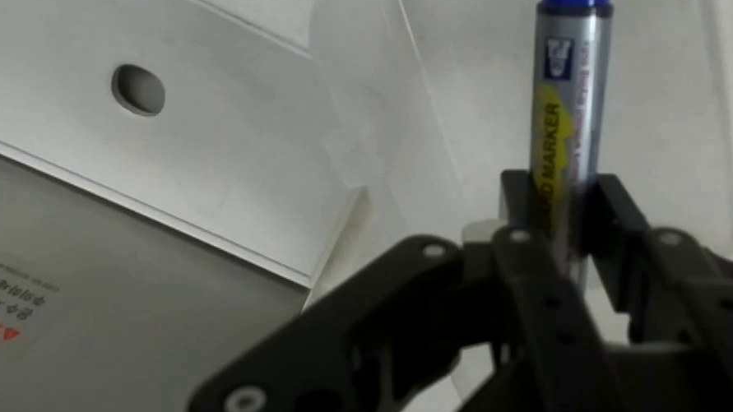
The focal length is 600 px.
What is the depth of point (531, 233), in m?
0.129
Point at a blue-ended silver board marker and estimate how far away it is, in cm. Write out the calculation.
Position in the image: (572, 20)
Edges: (531, 129), (599, 135)
Size in the image = √((599 − 531)² + (135 − 129)²) = 68 px
Actual size ≈ 1.7 cm
Distance = focal length × actual size / size in the image = 600 × 1.7 / 68 = 15.0 cm
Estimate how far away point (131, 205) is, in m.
0.248
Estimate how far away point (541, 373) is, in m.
0.080
